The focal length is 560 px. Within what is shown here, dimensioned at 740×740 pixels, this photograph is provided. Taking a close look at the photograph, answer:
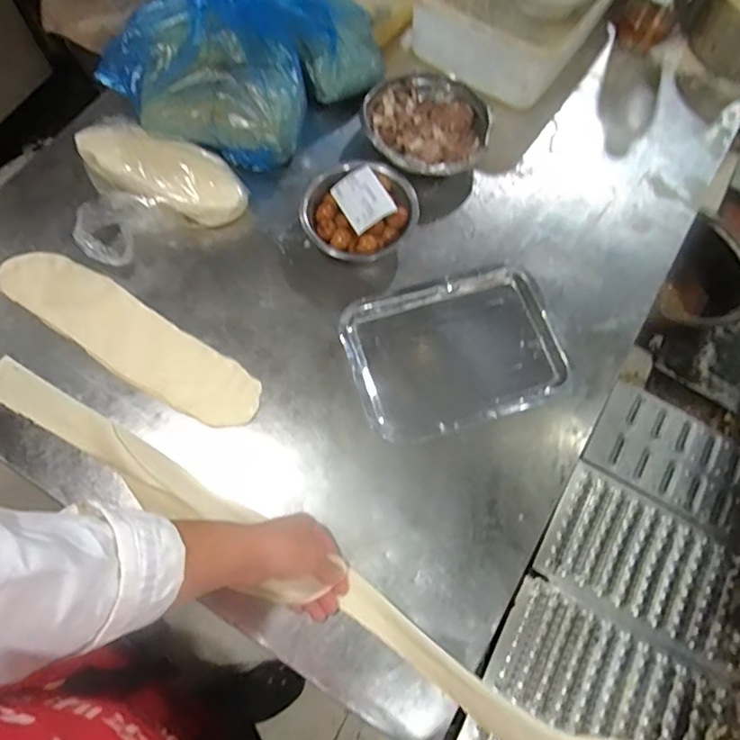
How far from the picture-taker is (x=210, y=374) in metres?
0.64

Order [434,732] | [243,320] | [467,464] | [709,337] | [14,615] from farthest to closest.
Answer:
[709,337]
[243,320]
[467,464]
[434,732]
[14,615]

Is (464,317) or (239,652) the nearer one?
(464,317)

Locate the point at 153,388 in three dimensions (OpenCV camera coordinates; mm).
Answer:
(-248, 21, 635)

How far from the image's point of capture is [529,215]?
755 mm

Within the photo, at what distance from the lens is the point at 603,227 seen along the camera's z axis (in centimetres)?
76.2

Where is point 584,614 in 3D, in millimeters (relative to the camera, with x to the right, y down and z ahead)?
(504, 574, 1304)

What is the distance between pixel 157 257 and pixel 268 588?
429mm

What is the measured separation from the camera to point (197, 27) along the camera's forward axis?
2.128 feet

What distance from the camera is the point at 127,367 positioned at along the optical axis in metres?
0.64

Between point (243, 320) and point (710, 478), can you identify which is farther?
point (710, 478)

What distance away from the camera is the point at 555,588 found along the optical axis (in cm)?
131.4

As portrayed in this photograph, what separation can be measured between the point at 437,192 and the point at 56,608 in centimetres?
63.3

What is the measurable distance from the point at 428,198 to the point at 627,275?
0.28 meters

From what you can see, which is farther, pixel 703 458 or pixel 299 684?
pixel 703 458

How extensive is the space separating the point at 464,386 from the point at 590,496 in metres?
0.90

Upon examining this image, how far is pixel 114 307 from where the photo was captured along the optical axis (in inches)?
26.04

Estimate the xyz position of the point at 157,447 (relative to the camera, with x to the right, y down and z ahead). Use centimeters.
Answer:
(-23.8, 8.7, 62.1)

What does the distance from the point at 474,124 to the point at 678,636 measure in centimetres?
126.0

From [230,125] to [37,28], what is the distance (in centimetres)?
133.6

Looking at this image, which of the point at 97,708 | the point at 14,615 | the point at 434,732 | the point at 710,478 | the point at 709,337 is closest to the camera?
the point at 14,615

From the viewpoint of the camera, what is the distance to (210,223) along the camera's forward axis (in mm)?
711

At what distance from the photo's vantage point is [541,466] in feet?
2.01
